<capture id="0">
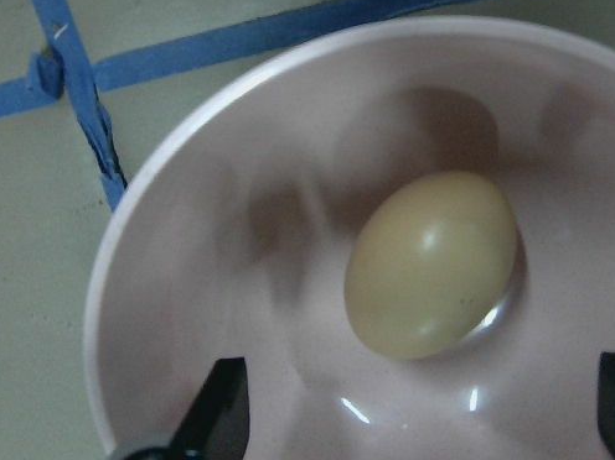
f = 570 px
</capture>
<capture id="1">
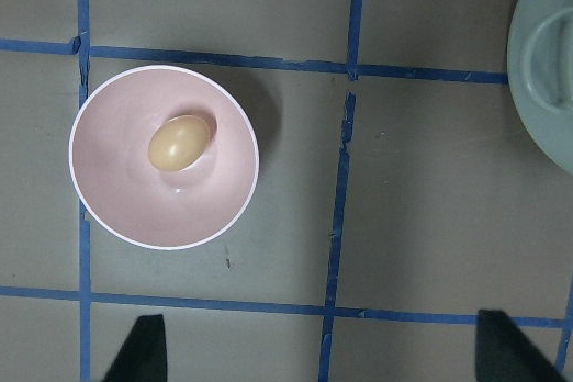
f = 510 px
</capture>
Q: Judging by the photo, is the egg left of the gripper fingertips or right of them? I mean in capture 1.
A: left
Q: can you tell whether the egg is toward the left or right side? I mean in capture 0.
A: right
